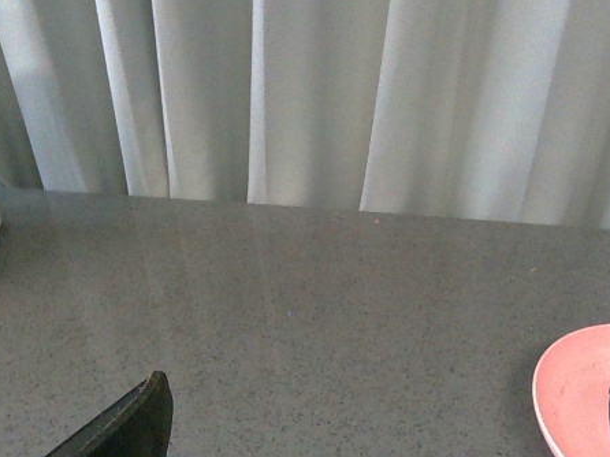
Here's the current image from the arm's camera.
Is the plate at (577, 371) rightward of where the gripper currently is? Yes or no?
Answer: Yes.
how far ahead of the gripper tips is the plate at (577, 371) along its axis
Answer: ~27.7 centimeters.
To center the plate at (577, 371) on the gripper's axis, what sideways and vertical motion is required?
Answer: Right by 19.4 centimeters and down by 22.3 centimeters.
